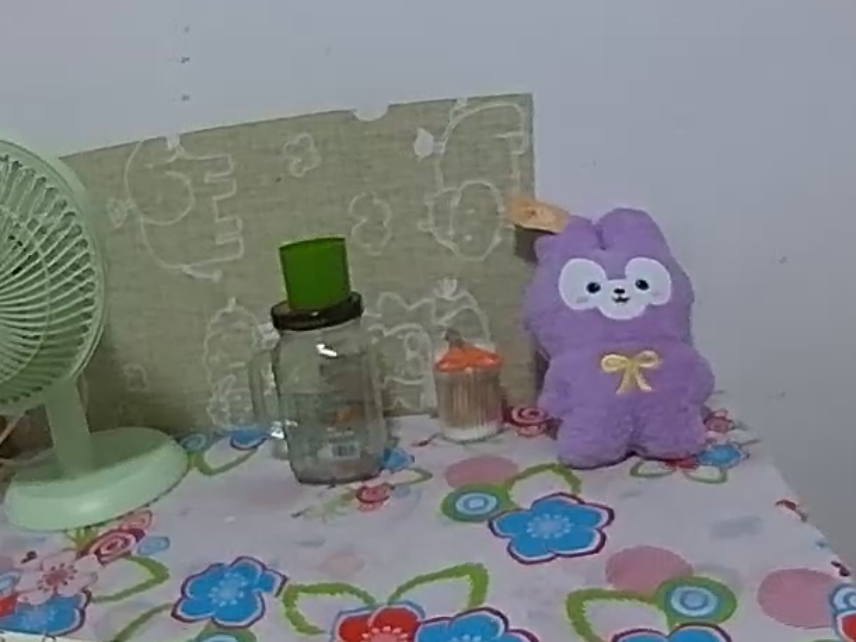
Query: Suppose the left side of the image were blacked out. Would the purple plush be hidden?
Result: no
Query: Is the purple plush farther from the left or right edge of the photo?
Result: left
